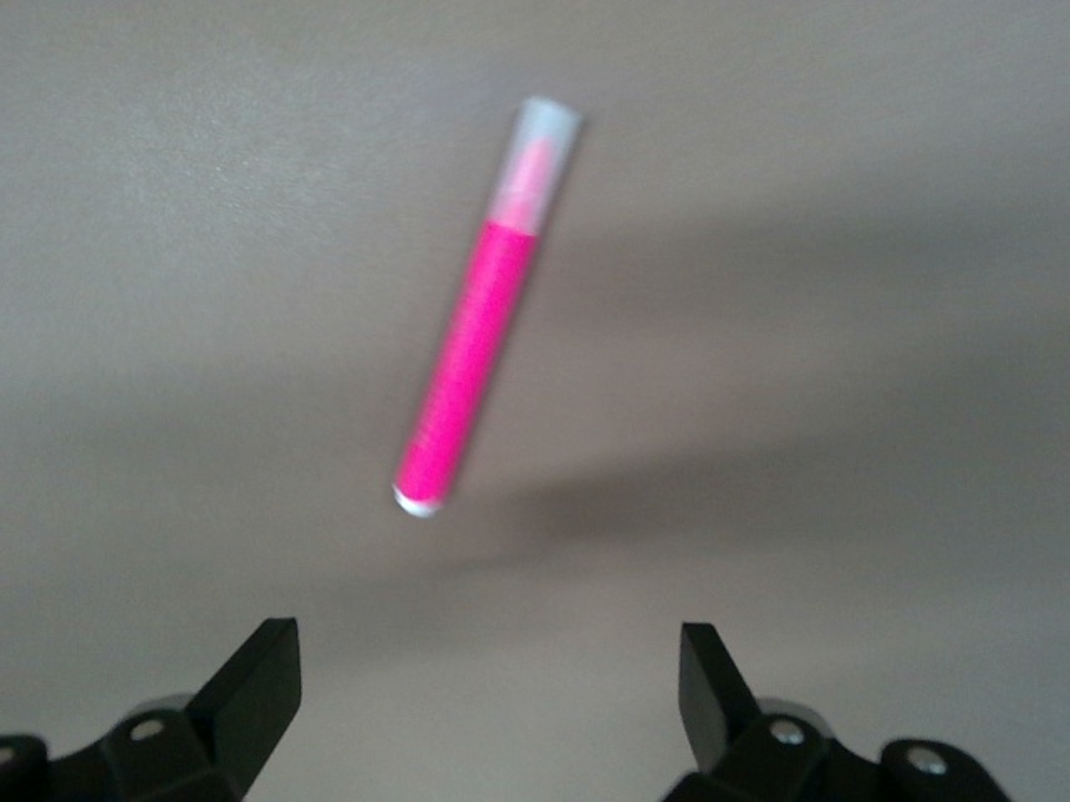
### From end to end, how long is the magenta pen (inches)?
Around 5.5in long.

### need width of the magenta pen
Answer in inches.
About 0.7in across.

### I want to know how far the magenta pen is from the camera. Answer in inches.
Around 7.9in.

